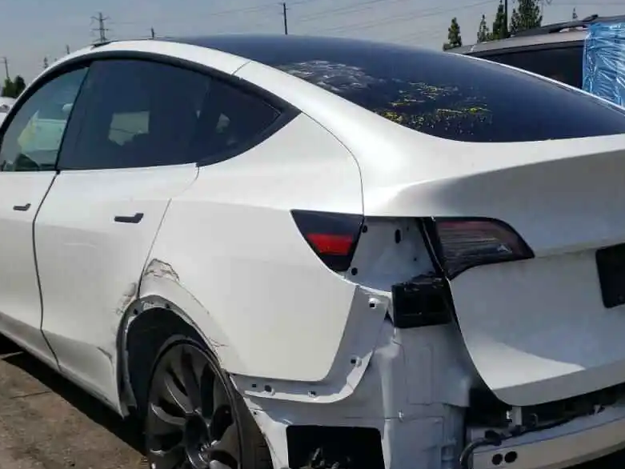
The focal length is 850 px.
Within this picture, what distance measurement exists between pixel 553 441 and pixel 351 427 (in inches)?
21.5

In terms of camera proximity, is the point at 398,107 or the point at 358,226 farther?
the point at 398,107

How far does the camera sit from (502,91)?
298 cm

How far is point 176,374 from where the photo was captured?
111 inches

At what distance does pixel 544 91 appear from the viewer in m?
3.12

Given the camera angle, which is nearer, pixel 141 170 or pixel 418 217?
pixel 418 217

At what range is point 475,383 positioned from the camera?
85.0 inches

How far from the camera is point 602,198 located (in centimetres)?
236

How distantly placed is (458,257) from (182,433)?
125cm

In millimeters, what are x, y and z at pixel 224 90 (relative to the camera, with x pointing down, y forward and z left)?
(-480, 2907, 291)

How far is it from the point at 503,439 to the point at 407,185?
2.33 feet

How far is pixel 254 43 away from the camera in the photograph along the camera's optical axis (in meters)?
3.27

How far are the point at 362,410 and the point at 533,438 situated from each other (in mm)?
469

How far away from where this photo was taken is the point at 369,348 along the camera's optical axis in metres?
2.14

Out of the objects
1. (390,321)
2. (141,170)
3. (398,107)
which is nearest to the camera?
(390,321)

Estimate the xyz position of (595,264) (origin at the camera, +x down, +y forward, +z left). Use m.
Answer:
(0.08, 2.33, -0.79)

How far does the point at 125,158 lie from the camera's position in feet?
10.8

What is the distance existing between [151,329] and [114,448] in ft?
3.52

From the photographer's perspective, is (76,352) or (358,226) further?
(76,352)

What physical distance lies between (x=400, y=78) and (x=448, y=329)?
1.10 m

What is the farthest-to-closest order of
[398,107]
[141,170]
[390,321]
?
1. [141,170]
2. [398,107]
3. [390,321]

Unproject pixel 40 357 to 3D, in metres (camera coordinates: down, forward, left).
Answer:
(0.57, 4.01, 1.26)

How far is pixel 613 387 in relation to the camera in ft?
7.73
